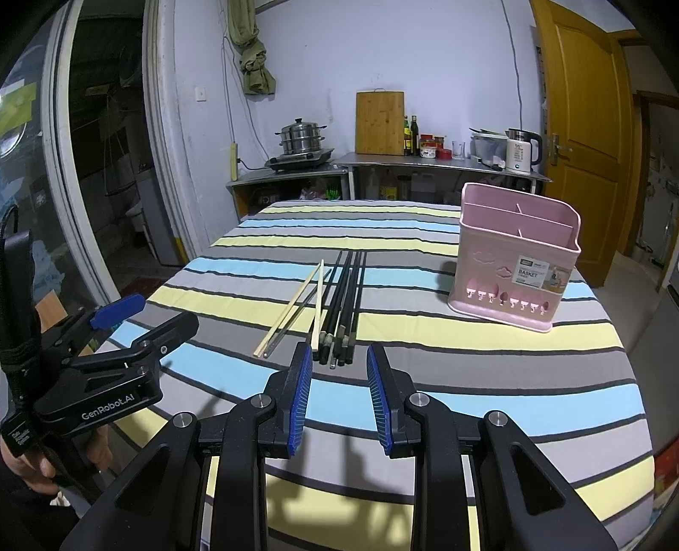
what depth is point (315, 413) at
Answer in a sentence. The depth is 20.4 centimetres.
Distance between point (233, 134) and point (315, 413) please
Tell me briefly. Somewhere around 165.6 centimetres.
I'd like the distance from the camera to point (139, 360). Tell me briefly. About 10.6 centimetres.
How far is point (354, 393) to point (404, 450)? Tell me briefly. 16.5 centimetres
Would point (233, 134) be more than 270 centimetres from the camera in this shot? No.
